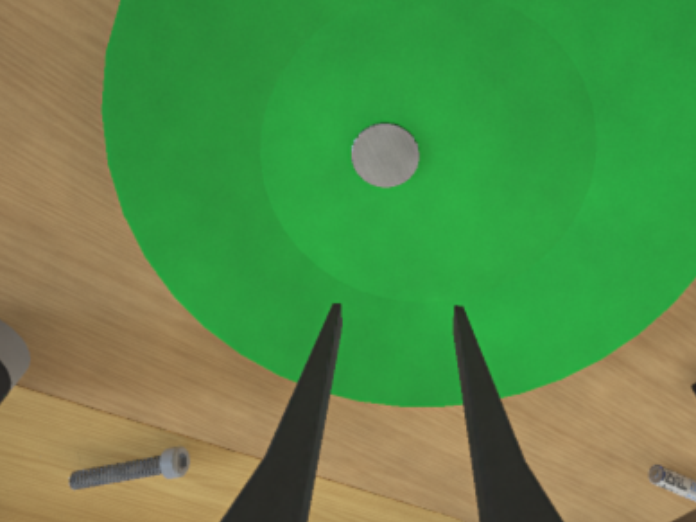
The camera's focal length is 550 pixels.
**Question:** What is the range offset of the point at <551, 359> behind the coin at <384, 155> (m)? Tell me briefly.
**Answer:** The point at <551, 359> is 0.030 m farther back.

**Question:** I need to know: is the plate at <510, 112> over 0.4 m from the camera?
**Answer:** nope

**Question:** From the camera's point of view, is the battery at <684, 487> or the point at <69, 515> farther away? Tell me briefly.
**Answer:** The point at <69, 515>.

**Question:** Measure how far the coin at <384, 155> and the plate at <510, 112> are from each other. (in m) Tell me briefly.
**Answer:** Straight line: 0.045 m.

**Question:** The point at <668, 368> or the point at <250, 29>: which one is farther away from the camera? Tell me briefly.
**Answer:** It's the point at <668, 368>.

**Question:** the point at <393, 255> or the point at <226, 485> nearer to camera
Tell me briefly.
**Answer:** The nearer one is the point at <393, 255>.

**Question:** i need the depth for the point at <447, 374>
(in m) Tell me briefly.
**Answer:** I'd say 0.232 m.

